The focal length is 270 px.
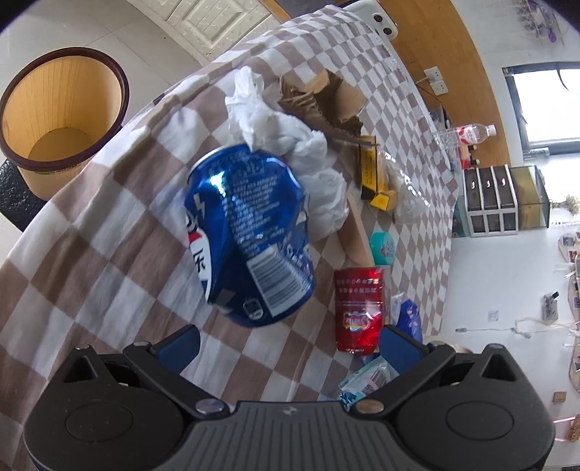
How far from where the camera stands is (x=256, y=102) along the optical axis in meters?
0.166

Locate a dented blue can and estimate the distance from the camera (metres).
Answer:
(250, 236), 0.143 metres

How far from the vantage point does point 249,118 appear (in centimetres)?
15.9

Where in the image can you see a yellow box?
[373, 174]

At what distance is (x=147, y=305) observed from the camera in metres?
0.144

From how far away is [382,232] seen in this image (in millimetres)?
351

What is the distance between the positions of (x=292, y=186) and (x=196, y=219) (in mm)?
62

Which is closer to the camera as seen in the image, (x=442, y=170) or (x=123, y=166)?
(x=123, y=166)

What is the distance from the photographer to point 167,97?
0.159m

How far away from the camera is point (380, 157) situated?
12.62 inches

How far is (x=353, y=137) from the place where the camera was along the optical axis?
267mm

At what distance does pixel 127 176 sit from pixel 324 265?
0.644ft

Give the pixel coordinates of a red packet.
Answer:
(358, 308)

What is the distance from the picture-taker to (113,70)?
298 millimetres

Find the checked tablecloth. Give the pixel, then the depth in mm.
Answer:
(90,253), 120 mm

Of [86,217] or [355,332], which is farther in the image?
[355,332]

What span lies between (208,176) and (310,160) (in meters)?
0.083

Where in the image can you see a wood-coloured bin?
[61,120]

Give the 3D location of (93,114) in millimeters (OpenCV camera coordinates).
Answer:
(-416, -320, 395)

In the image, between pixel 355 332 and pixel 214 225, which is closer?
pixel 214 225

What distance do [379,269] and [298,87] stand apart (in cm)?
21.3

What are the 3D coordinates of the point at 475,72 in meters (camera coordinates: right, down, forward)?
(0.982, -1.015, 0.891)
